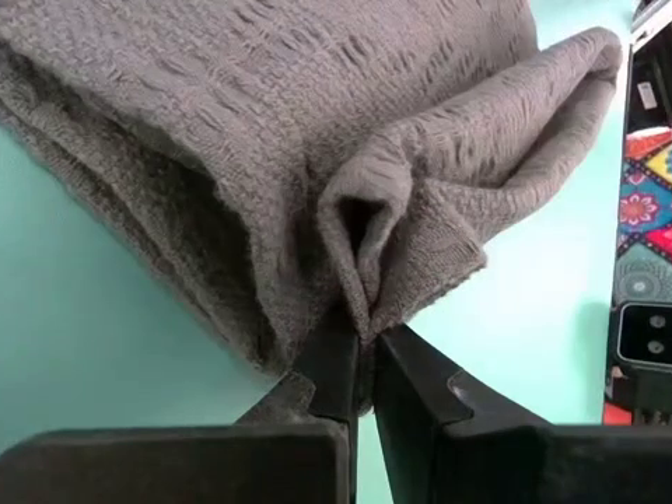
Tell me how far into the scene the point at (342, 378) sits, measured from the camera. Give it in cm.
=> 7.1
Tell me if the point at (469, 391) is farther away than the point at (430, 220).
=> no
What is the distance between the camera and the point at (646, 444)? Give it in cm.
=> 3.6
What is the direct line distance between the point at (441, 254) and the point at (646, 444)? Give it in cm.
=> 7.0
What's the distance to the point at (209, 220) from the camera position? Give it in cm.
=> 11.0
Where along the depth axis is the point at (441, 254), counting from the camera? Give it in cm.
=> 10.4
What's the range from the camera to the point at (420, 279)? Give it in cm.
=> 10.3
